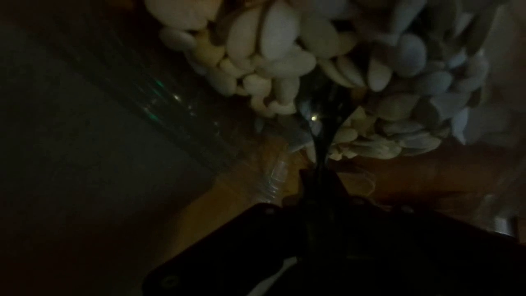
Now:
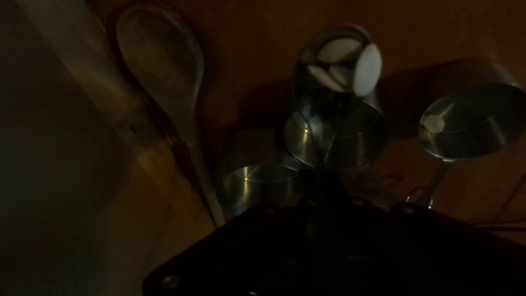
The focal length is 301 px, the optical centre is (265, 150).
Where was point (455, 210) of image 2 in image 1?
out of view
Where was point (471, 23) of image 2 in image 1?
out of view
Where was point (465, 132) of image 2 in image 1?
out of view
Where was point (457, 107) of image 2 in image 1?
out of view
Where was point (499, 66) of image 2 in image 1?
out of view
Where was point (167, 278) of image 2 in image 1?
on the gripper
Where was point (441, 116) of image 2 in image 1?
out of view
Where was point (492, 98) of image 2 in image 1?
out of view
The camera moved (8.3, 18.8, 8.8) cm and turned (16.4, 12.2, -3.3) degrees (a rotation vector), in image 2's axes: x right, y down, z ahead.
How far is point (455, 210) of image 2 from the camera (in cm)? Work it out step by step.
Same point in image 1: out of view, so can't triangulate
Depth by eye ≈ 29.2 cm
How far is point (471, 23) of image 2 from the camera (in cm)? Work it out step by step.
Same point in image 1: out of view, so can't triangulate
Depth by eye ≈ 16.8 cm
